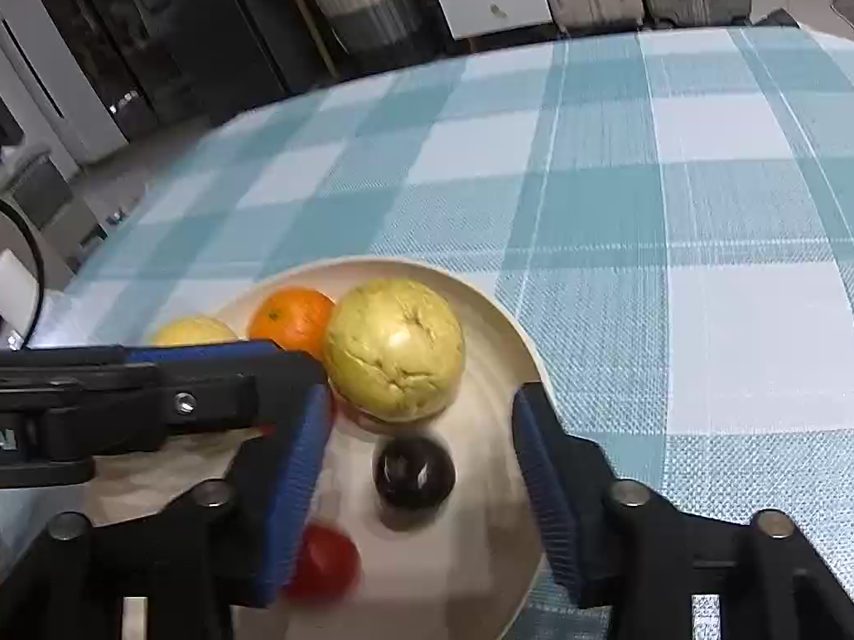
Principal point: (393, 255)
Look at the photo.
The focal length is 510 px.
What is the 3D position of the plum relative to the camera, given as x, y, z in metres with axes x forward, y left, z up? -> (0.143, 0.002, -0.060)
